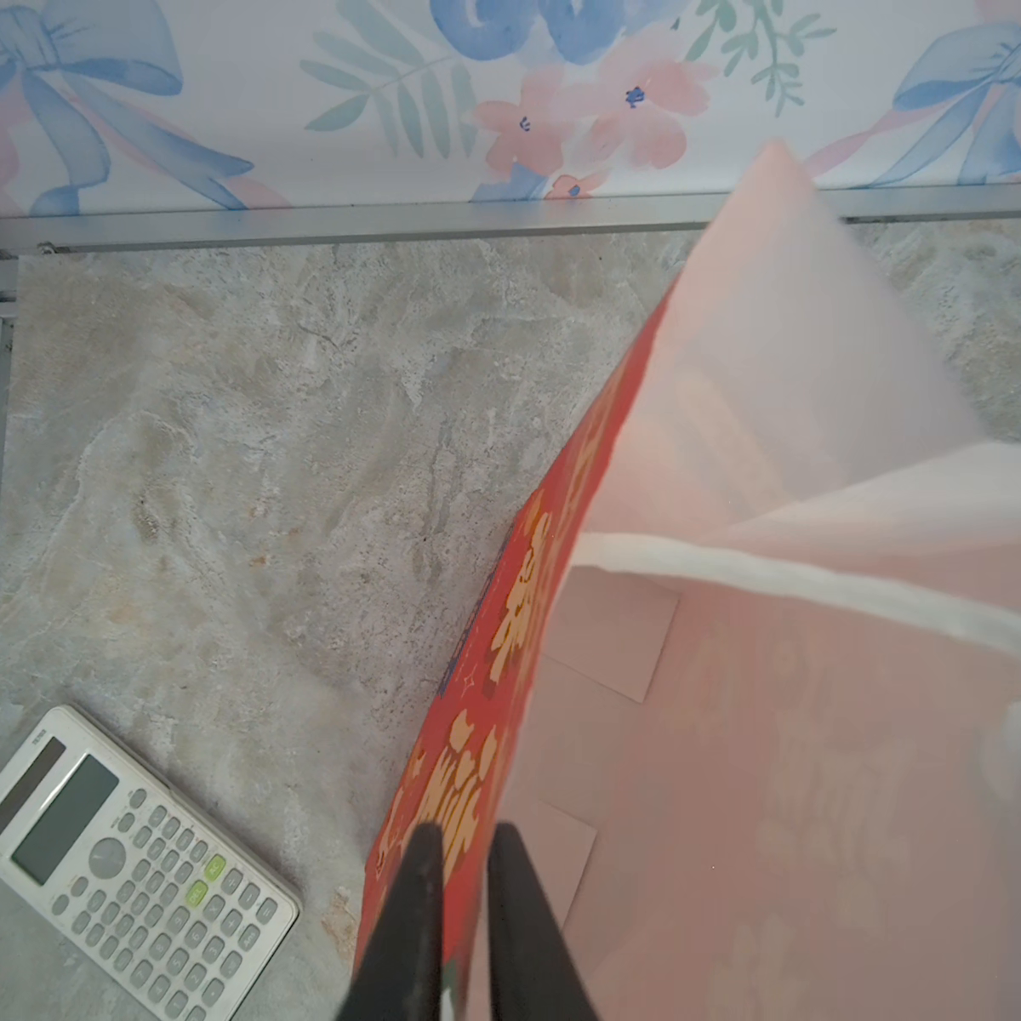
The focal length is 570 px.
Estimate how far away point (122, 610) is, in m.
0.332
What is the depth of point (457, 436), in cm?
36.2
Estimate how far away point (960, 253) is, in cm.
40.3
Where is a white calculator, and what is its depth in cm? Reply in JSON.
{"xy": [117, 859], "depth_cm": 29.4}
